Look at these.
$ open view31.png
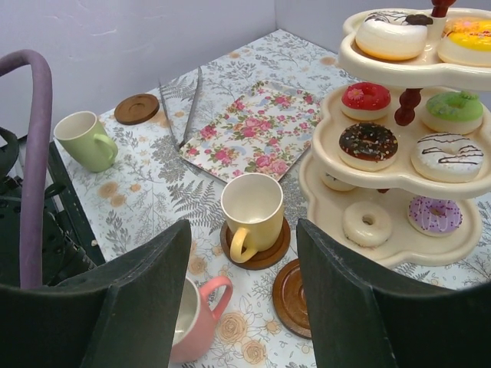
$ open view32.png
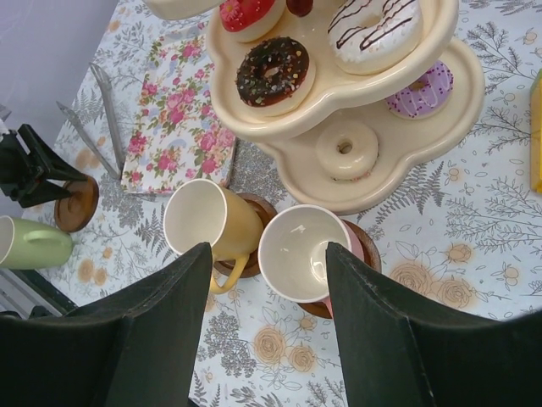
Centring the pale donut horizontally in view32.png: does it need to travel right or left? Left
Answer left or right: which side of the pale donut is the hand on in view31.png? Left
